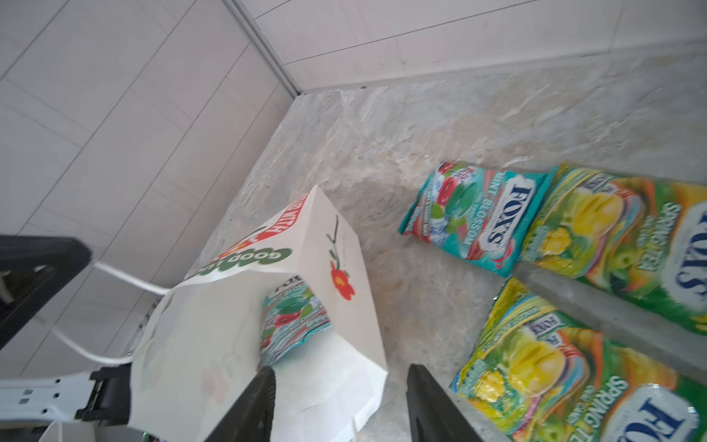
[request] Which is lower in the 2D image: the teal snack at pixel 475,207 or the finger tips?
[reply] The finger tips.
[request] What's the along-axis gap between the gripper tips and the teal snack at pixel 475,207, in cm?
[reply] 23.8 centimetres.
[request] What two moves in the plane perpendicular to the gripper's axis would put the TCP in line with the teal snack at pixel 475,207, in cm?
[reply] Right 17.7 centimetres and down 2.4 centimetres.
